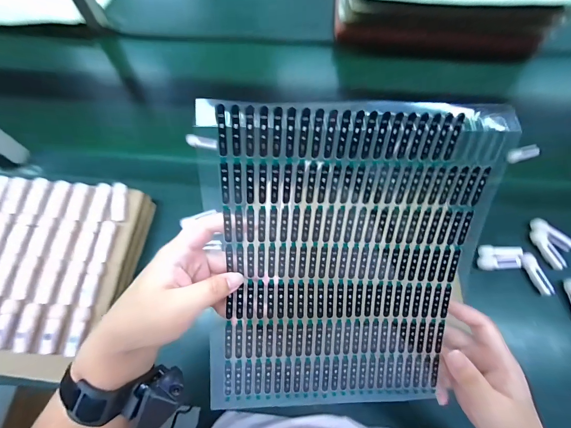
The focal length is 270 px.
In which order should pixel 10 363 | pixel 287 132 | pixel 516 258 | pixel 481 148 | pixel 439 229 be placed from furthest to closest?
pixel 10 363
pixel 516 258
pixel 439 229
pixel 481 148
pixel 287 132

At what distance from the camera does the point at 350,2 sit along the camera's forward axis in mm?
650

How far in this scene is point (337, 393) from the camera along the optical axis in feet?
0.844

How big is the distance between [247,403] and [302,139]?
0.781 feet

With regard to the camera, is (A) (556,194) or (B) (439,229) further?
(A) (556,194)

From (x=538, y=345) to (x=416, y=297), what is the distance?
14.72 inches

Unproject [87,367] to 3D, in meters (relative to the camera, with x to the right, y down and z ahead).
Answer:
(-0.160, 0.124, 0.214)

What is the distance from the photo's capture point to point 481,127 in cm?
19.7

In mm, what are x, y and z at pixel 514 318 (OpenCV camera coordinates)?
(375, 172, 451)

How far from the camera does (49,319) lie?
379mm

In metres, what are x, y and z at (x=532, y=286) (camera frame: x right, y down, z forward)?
(0.396, 0.116, 0.442)

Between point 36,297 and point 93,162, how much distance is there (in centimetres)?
30.3

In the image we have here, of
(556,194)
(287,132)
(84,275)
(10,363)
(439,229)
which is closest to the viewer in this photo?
(287,132)

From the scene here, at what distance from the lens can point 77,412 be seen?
0.695 feet

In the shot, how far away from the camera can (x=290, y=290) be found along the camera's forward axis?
243mm

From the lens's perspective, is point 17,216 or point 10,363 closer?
point 17,216

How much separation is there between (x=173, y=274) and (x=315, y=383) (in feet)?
0.547

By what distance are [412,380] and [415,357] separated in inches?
0.94

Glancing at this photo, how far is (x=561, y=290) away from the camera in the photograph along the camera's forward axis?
0.431 m

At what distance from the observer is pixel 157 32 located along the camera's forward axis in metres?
0.961

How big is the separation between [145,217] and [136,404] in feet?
1.031

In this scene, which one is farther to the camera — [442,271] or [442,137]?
[442,271]

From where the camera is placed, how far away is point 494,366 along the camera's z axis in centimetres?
25.2
